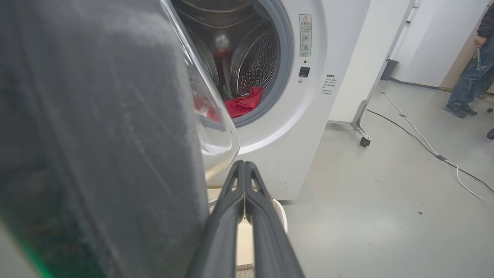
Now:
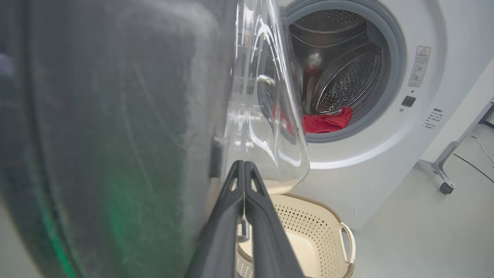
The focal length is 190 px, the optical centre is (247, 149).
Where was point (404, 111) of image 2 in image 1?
[302, 81]
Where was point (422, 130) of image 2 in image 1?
[322, 97]
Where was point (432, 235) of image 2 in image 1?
[358, 185]
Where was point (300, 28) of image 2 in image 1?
[196, 9]
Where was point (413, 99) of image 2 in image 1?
[308, 68]
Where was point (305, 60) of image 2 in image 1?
[213, 43]
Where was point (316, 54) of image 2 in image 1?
[222, 35]
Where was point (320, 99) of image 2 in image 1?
[239, 82]
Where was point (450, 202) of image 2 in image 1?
[369, 153]
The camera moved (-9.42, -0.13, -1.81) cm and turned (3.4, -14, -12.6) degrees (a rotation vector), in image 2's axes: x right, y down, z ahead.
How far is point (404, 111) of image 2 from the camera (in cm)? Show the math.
Same point in image 1: (302, 81)
Lens distortion: too large to triangulate
Estimated depth ~ 41.6 cm
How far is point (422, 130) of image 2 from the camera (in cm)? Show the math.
Same point in image 1: (322, 97)
Lens distortion: too large to triangulate
Estimated depth ~ 41.2 cm
